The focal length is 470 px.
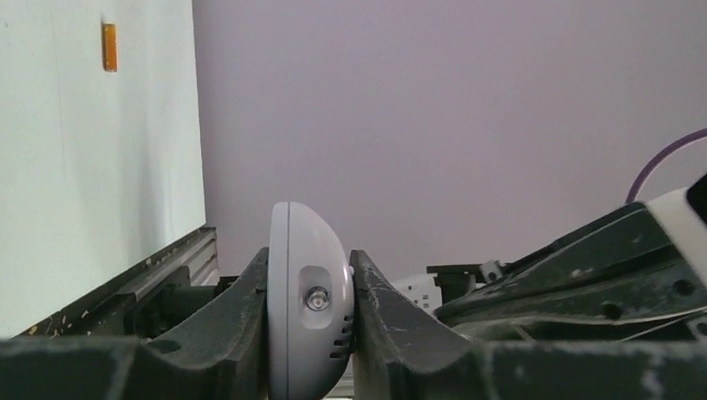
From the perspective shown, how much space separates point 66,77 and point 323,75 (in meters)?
0.512

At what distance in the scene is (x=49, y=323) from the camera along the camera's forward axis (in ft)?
1.007

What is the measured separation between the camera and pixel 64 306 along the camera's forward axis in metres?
0.329

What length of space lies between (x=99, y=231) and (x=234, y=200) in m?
0.425

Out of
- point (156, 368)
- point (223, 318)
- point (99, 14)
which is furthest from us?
point (99, 14)

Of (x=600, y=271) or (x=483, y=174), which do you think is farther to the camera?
(x=483, y=174)

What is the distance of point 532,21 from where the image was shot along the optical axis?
833 mm

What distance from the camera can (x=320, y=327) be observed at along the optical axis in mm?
97

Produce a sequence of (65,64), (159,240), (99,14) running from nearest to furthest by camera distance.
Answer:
(65,64)
(99,14)
(159,240)

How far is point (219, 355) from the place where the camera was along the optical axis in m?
0.070

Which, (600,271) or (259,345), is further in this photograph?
(600,271)

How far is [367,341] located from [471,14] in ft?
2.740

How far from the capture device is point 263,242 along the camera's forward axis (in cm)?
82.6

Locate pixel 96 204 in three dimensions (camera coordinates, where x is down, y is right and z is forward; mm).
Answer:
(4, -222, 386)

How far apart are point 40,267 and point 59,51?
6.40 inches

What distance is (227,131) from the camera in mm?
803

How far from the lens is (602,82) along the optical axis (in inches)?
33.63

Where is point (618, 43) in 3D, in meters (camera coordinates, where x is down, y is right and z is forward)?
(-0.275, 0.467, 0.850)

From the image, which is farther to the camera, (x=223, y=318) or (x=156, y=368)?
(x=223, y=318)

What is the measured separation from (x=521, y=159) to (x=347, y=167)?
1.027 feet

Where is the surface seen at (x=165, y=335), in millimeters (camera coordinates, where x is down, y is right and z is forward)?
(24, -33, 79)

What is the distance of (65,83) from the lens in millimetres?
340

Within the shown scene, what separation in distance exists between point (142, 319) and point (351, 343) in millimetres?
415
